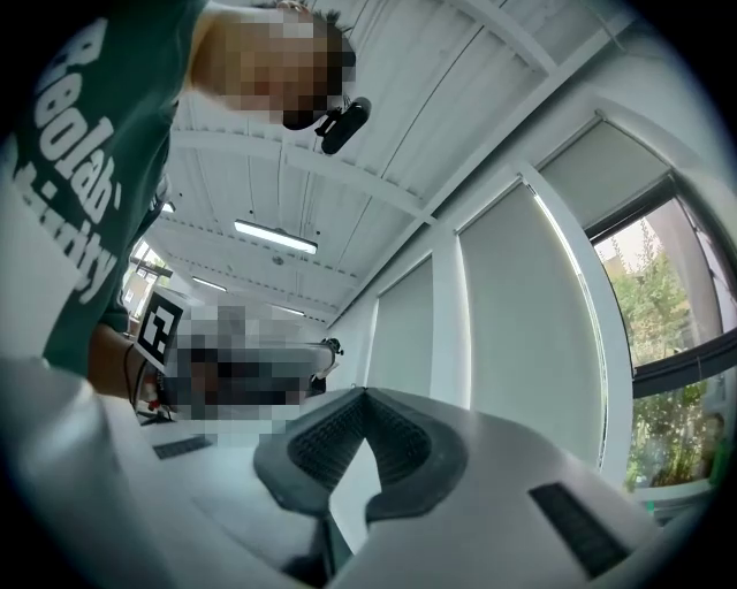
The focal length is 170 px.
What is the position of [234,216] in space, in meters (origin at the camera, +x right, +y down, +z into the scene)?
(-1.804, -1.099, 1.882)

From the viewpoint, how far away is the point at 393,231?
1951mm

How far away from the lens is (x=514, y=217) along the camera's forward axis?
3.024 feet

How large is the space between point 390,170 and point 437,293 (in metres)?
1.124

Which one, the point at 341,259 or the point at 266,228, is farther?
the point at 341,259

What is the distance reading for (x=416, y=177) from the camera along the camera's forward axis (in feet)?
4.338

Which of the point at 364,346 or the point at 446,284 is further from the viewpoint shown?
the point at 364,346

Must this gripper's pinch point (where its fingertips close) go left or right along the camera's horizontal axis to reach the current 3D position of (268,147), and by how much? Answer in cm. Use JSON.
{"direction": "left", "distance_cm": 78.8}

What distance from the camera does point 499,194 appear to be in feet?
3.376

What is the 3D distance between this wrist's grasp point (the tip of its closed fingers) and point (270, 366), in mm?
73

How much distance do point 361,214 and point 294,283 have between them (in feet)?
7.297

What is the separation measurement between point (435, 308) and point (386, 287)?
1223mm

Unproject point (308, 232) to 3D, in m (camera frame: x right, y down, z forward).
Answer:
(-0.784, -0.850, 2.120)

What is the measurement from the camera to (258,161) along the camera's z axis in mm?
1246

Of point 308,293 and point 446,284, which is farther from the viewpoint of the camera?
point 308,293

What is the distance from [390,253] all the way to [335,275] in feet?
3.610

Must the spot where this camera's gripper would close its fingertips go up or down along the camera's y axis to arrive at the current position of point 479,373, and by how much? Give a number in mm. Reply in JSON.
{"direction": "down", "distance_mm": 413}

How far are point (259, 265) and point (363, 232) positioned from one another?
2132mm

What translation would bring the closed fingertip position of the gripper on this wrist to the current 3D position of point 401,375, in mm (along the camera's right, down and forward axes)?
(338, 729, 1557)

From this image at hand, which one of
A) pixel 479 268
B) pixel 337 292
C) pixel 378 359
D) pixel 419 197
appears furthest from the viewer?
pixel 337 292

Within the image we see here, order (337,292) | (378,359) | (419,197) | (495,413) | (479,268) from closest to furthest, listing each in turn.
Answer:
(495,413) → (479,268) → (419,197) → (378,359) → (337,292)

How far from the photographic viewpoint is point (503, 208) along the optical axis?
1011 mm

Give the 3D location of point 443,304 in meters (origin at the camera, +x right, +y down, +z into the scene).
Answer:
(0.549, 0.044, 1.210)

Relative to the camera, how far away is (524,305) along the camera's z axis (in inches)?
30.49

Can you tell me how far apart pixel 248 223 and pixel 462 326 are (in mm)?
2303

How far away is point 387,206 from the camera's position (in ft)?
5.420

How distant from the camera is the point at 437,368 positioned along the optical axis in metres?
1.075
